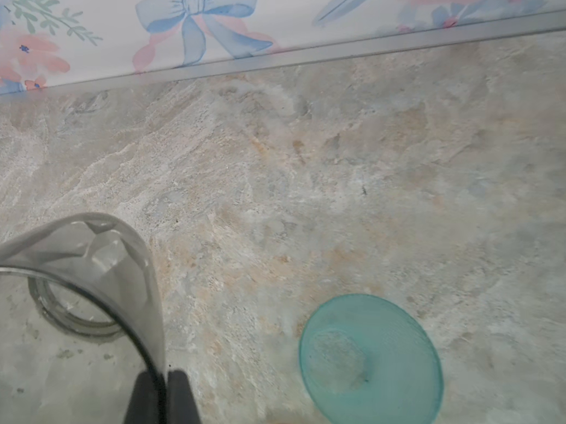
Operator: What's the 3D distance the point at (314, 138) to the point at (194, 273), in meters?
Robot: Around 0.196 meters
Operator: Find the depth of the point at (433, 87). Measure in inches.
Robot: Around 18.4 inches
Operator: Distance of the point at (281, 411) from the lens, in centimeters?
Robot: Around 35.7 centimeters
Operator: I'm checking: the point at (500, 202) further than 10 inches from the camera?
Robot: Yes
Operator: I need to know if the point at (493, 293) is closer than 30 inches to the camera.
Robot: Yes
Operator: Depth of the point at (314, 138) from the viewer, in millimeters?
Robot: Around 443 millimeters
